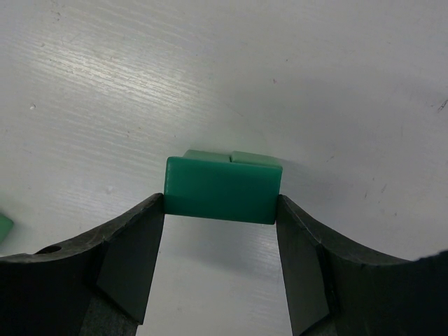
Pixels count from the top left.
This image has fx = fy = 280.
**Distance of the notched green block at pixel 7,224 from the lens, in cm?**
19.0 cm

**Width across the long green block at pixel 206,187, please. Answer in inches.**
2.3 in

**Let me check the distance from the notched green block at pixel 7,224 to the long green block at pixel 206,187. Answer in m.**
0.155 m

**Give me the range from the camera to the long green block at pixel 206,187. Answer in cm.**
14.1 cm

